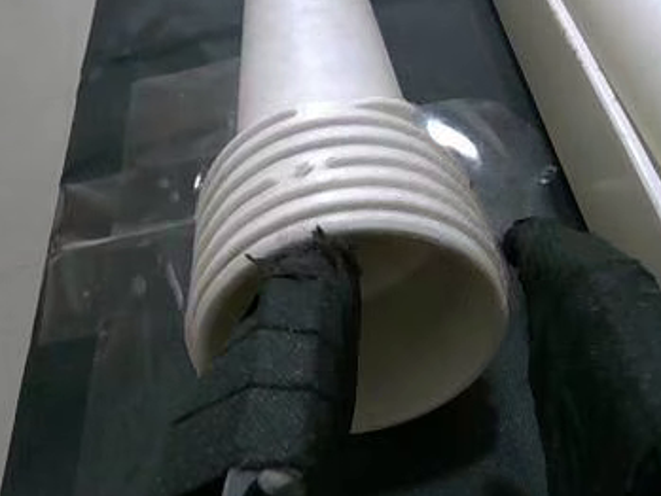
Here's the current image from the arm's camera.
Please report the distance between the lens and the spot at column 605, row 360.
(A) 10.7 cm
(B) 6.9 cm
(B) 6.9 cm
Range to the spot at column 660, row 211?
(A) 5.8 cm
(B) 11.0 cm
(B) 11.0 cm
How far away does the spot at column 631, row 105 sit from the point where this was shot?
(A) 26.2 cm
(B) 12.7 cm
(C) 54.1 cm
(B) 12.7 cm
